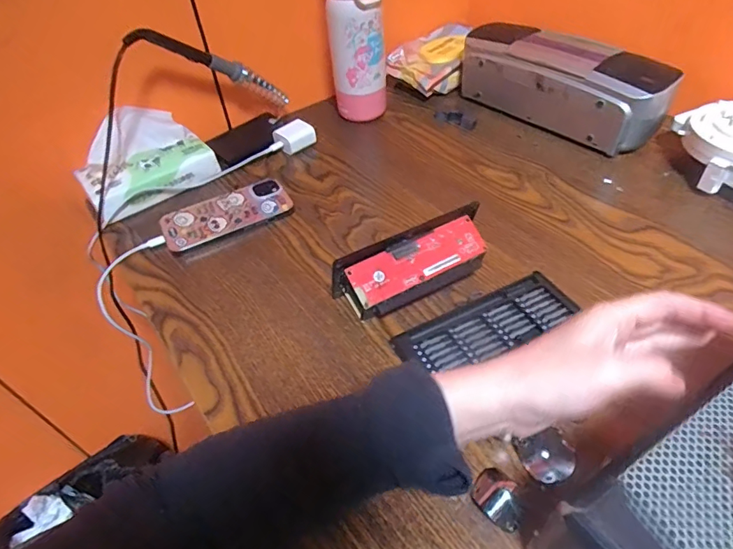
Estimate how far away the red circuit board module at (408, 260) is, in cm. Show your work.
Opposite edges: (332, 297), (481, 235)
Real size across the line of sight: about 14.9 cm
Size in the image = sqrt((481 - 332)^2 + (297 - 235)^2) = 161 px
Focal length: about 460 px
Distance = focal length * real size / size in the image = 460 * 14.9 / 161 = 42.6 cm
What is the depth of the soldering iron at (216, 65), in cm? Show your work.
Opposite edges: (124, 35), (288, 99)
Real size across the line of sight: about 20.8 cm
Size in the image = sqrt((288 - 124)^2 + (99 - 35)^2) = 176 px
Distance = focal length * real size / size in the image = 460 * 20.8 / 176 = 54.4 cm
